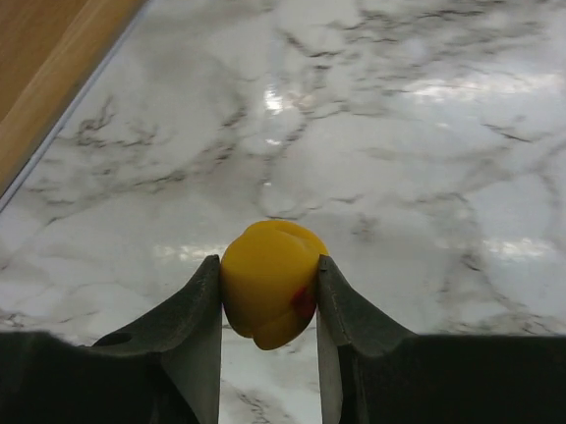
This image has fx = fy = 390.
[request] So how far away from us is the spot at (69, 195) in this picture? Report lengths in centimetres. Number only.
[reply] 23.9
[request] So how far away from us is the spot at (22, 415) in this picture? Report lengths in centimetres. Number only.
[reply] 3.6
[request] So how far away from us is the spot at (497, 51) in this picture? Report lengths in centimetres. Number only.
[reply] 18.8
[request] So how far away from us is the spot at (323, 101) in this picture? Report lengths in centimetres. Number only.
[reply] 20.6
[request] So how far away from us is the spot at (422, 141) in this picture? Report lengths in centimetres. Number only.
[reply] 20.2
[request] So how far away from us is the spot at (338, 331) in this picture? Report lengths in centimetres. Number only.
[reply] 8.2
